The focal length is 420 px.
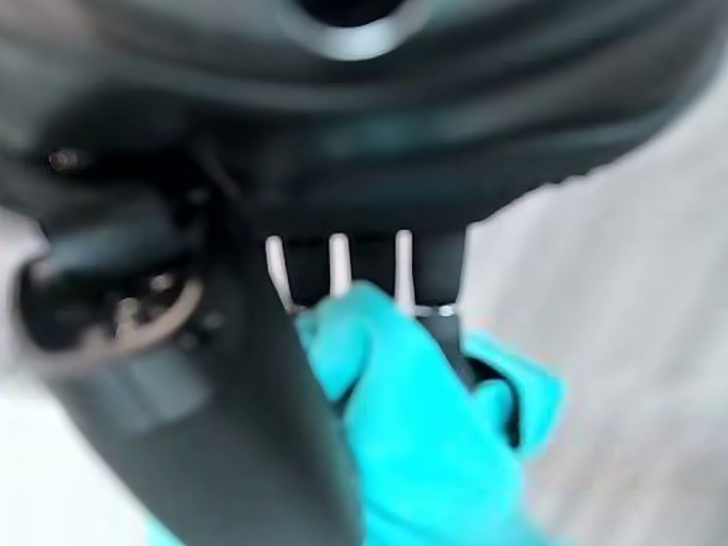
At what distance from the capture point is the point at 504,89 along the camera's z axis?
58 mm

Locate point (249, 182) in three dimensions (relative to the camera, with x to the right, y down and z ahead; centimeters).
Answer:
(-1.7, -1.3, 6.5)

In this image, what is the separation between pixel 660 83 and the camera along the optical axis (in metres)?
0.06

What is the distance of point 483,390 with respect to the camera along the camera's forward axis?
0.13m

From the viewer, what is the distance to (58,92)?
0.05 meters

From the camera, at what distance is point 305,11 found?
48 mm

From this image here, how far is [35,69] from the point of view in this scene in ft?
0.16

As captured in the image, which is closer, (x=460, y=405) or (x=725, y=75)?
(x=460, y=405)

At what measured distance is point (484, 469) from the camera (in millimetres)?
101

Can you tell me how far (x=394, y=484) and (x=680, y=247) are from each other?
637 mm

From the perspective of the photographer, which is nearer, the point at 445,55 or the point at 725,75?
the point at 445,55

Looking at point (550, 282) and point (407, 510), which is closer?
point (407, 510)

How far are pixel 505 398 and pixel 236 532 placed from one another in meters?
0.09

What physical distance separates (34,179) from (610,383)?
2.203ft

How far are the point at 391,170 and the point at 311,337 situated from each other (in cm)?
4.7

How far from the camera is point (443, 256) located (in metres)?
0.12

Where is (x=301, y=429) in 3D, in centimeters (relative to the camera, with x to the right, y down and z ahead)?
(-1.0, 2.4, 6.7)
